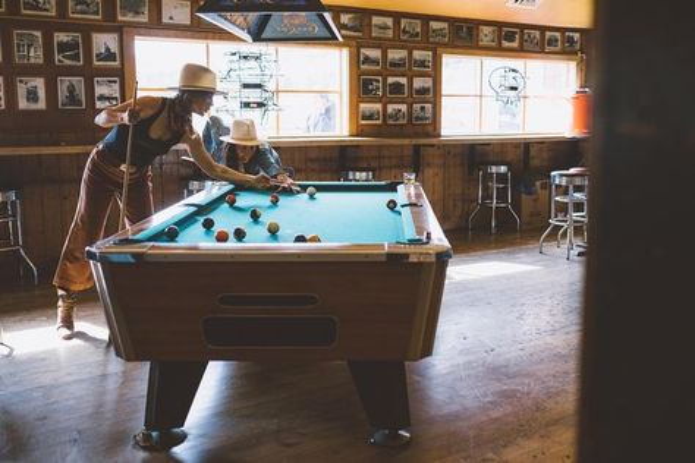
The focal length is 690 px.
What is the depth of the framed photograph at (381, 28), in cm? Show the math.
Opposite edges: (382, 15), (382, 38)
Actual size ≈ 24.0 cm
Apparent size = 38 - 15 = 23 px
Depth = focal length * actual size / apparent size = 690 * 24.0 / 23 = 720.0 cm
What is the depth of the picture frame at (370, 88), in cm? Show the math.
Opposite edges: (359, 86), (382, 86)
Actual size ≈ 24.6 cm
Apparent size = 382 - 359 = 23 px
Depth = focal length * actual size / apparent size = 690 * 24.6 / 23 = 738.0 cm
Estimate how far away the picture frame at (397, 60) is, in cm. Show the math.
Opposite edges: (386, 59), (408, 59)
Actual size ≈ 23.6 cm
Apparent size = 408 - 386 = 22 px
Depth = focal length * actual size / apparent size = 690 * 23.6 / 22 = 740.2 cm
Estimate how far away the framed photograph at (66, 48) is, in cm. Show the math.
Opposite edges: (68, 32), (68, 65)
Actual size ≈ 28.3 cm
Apparent size = 65 - 32 = 33 px
Depth = focal length * actual size / apparent size = 690 * 28.3 / 33 = 591.7 cm
